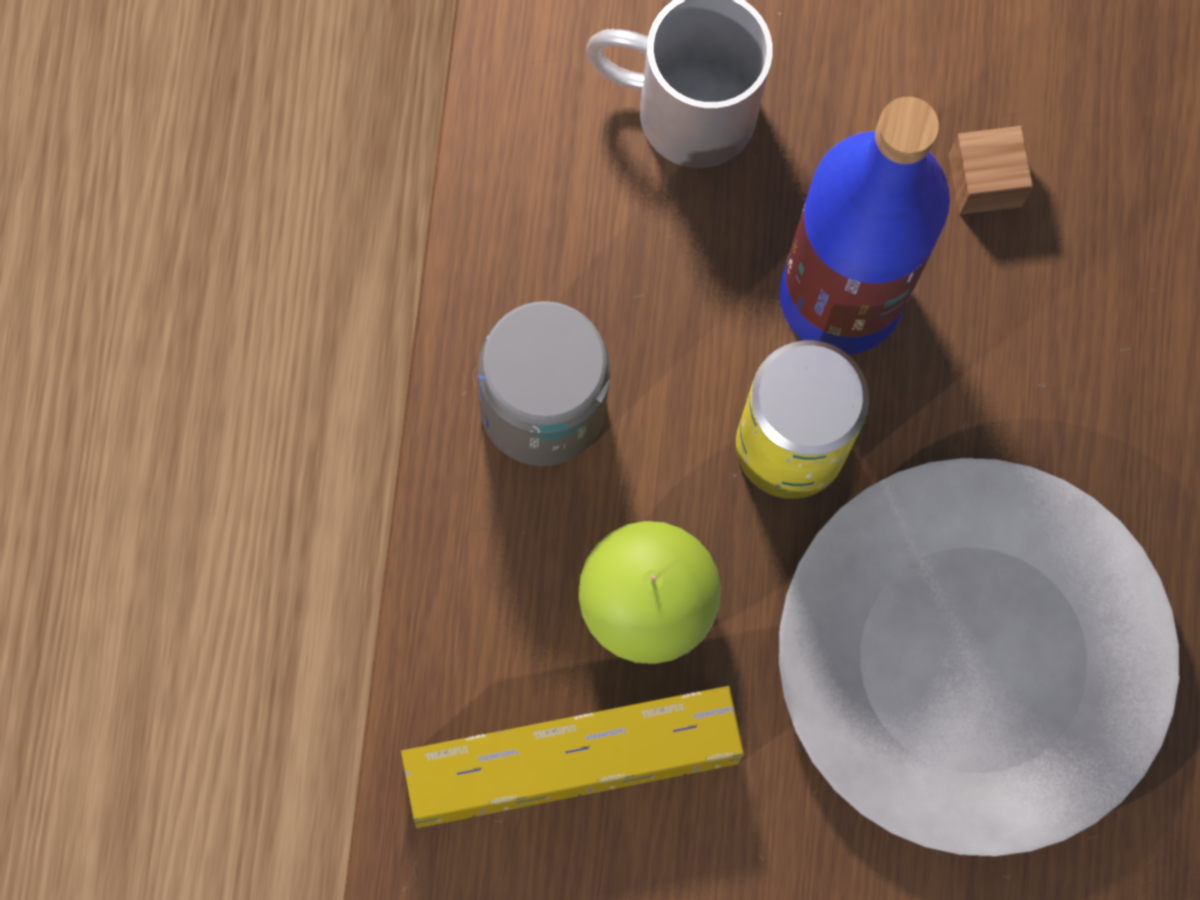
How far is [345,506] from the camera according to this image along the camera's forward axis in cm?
253.8

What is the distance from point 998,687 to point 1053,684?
33 mm

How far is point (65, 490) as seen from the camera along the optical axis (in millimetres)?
2534

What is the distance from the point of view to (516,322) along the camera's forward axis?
162.0 cm

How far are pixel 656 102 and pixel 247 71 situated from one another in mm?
1014

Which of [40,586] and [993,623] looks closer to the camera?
[993,623]

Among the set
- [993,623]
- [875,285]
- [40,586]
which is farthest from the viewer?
[40,586]

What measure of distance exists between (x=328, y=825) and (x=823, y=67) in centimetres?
96.8

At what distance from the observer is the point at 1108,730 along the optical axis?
5.492ft

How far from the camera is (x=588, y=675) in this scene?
5.524ft

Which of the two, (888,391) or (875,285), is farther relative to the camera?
(888,391)

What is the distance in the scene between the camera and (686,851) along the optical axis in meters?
1.662

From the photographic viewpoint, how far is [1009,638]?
169.2 cm

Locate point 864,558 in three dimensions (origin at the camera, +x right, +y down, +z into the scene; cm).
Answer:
(15.6, 6.4, 169.4)

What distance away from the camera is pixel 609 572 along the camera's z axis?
1628 mm

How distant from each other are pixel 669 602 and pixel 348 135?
109.8cm

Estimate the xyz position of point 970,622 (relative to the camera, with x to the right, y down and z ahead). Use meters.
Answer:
(0.219, 0.102, 1.694)
